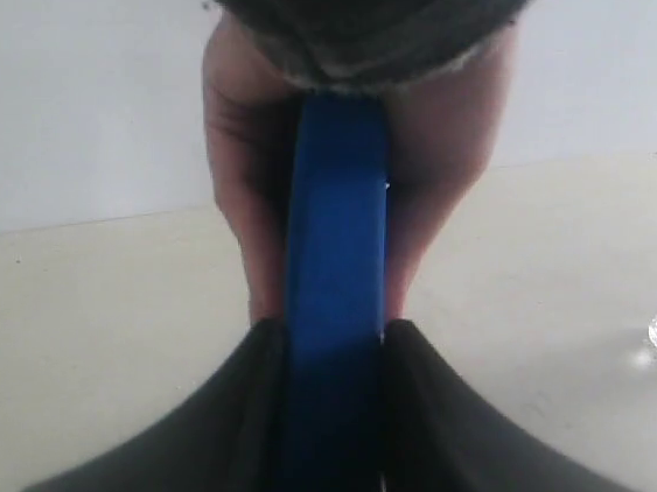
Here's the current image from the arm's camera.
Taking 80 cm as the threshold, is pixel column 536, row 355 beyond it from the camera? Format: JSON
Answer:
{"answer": false}
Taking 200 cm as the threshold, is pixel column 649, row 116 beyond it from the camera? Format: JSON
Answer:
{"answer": false}
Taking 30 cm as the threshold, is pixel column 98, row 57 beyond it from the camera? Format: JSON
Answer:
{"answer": true}
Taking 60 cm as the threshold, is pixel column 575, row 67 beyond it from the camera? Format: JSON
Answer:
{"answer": true}
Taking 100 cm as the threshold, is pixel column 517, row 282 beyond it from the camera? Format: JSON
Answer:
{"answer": false}
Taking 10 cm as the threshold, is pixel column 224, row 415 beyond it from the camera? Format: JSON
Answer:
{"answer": false}
